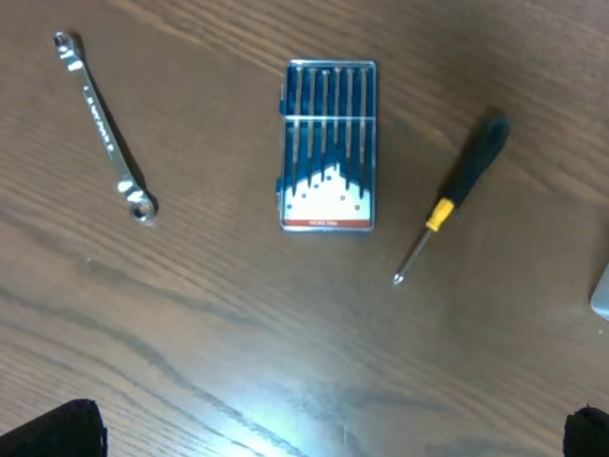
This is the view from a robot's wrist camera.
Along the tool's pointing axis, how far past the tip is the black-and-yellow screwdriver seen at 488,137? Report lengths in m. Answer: Projected onto the approach axis, the distance from the fingertips to the black-and-yellow screwdriver seen at 488,137 comes to 0.301 m.
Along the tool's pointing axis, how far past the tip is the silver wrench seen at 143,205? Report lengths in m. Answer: Projected onto the approach axis, the distance from the fingertips to the silver wrench seen at 143,205 comes to 0.273 m.
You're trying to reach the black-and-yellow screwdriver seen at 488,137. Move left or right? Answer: Aligning the TCP with the black-and-yellow screwdriver seen at 488,137 requires a shift to the right.
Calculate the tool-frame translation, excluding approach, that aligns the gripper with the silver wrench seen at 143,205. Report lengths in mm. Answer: The alignment correction needed for the silver wrench seen at 143,205 in the gripper's frame is 147 mm to the left and 48 mm down.
